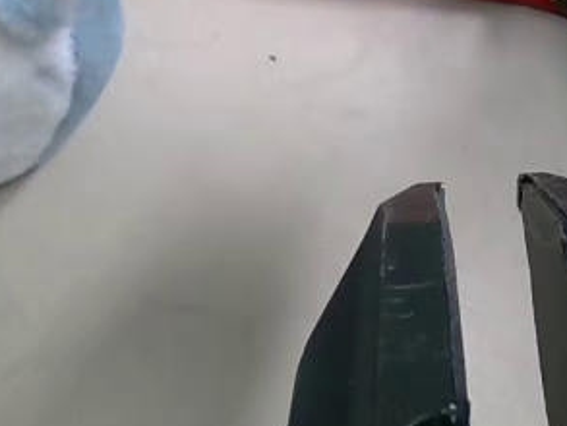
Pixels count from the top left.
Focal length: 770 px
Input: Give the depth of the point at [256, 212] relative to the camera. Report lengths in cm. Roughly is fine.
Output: 19
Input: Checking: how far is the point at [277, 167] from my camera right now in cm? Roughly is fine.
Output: 19
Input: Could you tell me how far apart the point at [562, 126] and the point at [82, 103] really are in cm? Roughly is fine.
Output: 12
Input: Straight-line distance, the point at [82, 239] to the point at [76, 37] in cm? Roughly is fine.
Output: 4
